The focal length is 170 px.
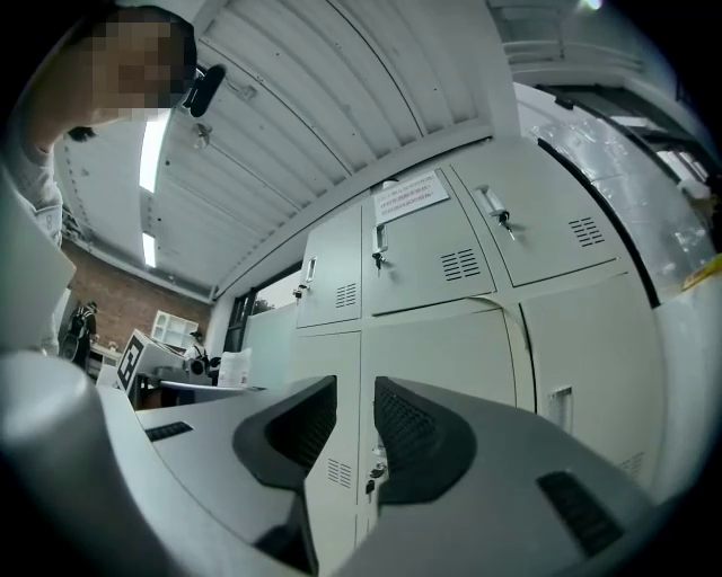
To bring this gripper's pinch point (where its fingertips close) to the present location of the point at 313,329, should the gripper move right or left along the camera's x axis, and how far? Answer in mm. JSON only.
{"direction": "left", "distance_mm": 122}

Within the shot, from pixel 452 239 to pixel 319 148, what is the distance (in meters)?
1.528

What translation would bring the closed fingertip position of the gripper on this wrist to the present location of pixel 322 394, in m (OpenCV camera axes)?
(-0.013, 0.007, -0.016)

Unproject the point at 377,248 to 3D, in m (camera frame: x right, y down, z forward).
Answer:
(0.058, -0.120, 0.454)

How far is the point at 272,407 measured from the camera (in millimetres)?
62

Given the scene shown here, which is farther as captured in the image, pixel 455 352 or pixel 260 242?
pixel 260 242

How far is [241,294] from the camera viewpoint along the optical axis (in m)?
3.457

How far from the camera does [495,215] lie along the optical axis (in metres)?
0.292

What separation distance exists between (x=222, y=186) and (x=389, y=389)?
2.337 metres

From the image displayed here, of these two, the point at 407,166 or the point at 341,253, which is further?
the point at 407,166

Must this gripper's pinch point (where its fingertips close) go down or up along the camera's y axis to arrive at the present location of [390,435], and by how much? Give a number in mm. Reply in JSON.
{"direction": "down", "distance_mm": 33}

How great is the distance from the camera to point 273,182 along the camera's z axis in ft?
4.841

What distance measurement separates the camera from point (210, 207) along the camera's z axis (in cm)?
163.3

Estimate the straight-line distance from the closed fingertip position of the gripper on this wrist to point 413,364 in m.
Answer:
0.237

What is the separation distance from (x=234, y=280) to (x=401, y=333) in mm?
3668

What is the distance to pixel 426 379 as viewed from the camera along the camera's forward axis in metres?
0.272

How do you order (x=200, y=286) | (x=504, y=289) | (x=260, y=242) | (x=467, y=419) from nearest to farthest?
(x=467, y=419) < (x=504, y=289) < (x=260, y=242) < (x=200, y=286)

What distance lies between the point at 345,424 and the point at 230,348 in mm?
3783

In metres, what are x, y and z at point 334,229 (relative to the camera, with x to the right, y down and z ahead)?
(-0.083, -0.243, 0.630)

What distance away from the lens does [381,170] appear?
128.4 cm

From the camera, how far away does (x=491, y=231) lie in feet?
0.951

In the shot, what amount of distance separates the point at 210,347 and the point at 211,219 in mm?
2720

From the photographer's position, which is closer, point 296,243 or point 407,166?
point 407,166

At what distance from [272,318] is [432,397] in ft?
8.357

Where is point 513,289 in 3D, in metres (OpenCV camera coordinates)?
(0.276, -0.006, 0.236)

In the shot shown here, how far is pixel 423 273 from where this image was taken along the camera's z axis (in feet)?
1.158

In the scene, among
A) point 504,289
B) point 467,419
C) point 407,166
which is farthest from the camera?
point 407,166
